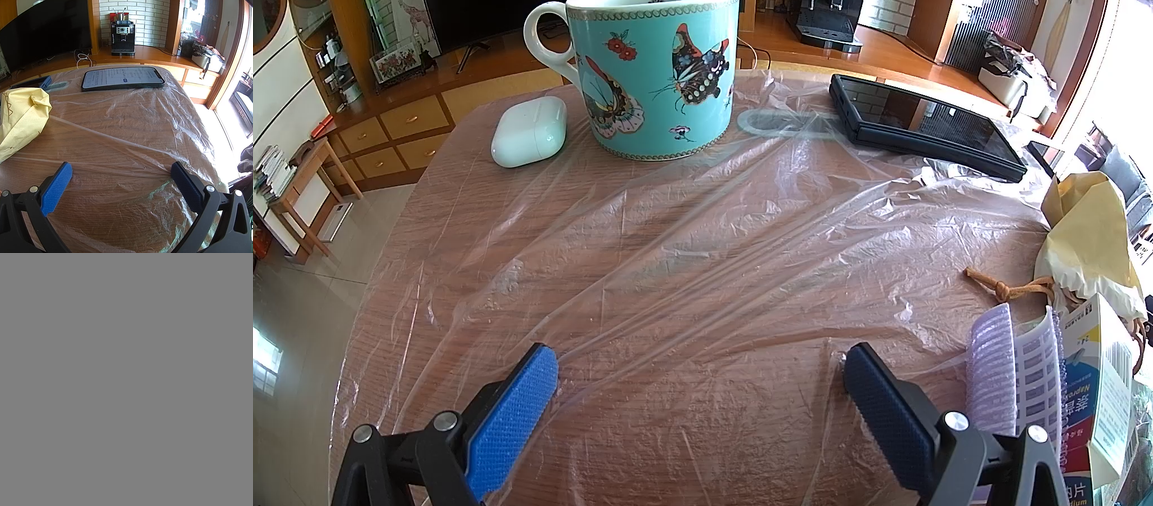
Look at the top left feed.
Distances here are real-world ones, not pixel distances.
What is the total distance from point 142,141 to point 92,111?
77 millimetres

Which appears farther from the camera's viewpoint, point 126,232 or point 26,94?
point 26,94

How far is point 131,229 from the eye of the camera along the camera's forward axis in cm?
7.5

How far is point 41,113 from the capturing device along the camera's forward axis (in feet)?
0.394

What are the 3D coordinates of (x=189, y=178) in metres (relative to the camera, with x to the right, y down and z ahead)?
(0.049, 0.040, 0.077)

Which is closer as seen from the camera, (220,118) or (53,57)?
(53,57)

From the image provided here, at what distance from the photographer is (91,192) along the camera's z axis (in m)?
0.095

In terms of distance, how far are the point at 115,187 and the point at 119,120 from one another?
7.9 cm

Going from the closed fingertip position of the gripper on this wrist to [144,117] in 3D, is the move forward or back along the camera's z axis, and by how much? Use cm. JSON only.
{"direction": "forward", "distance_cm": 2.4}

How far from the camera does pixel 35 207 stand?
4.1 centimetres

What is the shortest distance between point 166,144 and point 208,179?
0.066m

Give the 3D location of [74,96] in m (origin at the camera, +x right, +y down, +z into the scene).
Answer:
(-0.083, -0.049, 0.176)

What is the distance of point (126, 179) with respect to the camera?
10.5 cm

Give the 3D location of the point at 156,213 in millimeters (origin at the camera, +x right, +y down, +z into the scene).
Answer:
(27, 77, 85)

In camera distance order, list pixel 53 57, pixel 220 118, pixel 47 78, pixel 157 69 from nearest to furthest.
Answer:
pixel 47 78, pixel 157 69, pixel 53 57, pixel 220 118

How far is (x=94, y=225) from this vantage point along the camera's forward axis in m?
0.076

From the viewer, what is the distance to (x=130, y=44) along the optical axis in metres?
0.951

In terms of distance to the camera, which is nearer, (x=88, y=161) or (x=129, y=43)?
(x=88, y=161)

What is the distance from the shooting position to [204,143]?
128mm

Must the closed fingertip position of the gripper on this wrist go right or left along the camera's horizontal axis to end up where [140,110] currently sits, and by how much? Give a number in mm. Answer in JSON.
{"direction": "right", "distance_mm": 21}

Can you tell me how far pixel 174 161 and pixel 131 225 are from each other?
0.076m

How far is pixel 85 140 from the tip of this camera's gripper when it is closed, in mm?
50

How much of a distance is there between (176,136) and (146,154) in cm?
4.5

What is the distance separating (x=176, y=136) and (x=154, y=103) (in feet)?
0.196

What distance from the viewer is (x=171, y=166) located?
4.21 inches

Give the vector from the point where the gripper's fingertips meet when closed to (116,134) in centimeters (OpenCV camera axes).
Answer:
(-0.8, -3.2, 0.7)

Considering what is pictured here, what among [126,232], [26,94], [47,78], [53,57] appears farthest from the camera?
[53,57]
